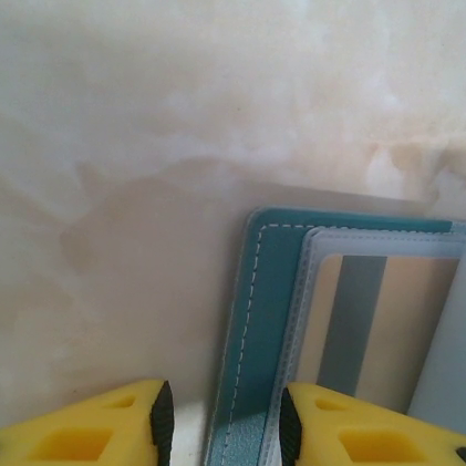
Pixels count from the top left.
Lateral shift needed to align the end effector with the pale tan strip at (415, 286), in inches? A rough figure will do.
Right: 2 in.
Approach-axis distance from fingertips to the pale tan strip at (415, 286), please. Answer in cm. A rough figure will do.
2 cm.
